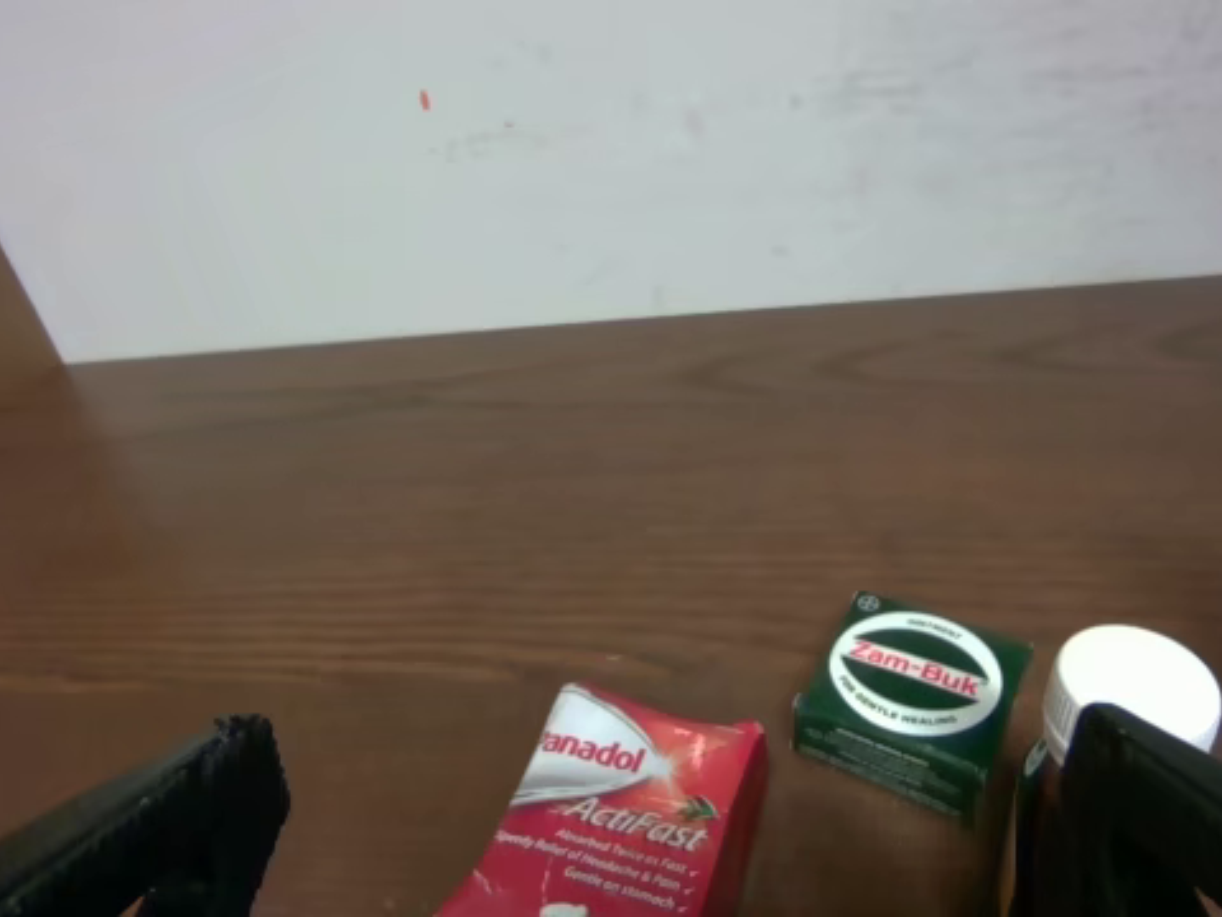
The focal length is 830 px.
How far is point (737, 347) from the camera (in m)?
0.565
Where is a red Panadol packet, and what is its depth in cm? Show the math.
Pixel: (627, 826)
Edge pixels: (512, 801), (746, 852)
Size in pixels = √((746 − 512)² + (852 − 801)²) = 239 px
Actual size ≈ 7.0 cm
Depth = focal length × actual size ÷ size in pixels = 830 × 7.0 ÷ 239 = 24.3 cm
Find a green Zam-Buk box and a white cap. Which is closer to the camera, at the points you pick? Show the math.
Green Zam-Buk box: at (905, 704), depth ≈ 26.7 cm
White cap: at (1123, 666), depth ≈ 16.7 cm
Compare the depths: 16.7 < 26.7
Closer: white cap
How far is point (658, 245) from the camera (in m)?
0.599
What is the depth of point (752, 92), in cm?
53.9
